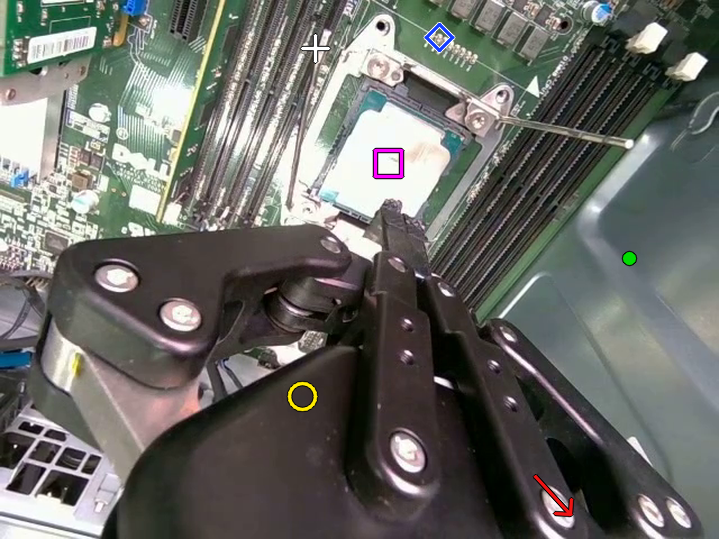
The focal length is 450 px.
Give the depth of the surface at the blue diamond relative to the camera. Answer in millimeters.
171
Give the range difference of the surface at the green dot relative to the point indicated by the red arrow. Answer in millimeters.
109
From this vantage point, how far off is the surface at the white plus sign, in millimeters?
173
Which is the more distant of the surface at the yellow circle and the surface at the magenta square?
surface at the magenta square
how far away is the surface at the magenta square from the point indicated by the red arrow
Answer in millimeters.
151
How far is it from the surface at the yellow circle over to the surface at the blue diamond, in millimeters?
153
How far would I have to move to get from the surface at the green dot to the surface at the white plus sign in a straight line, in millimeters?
148
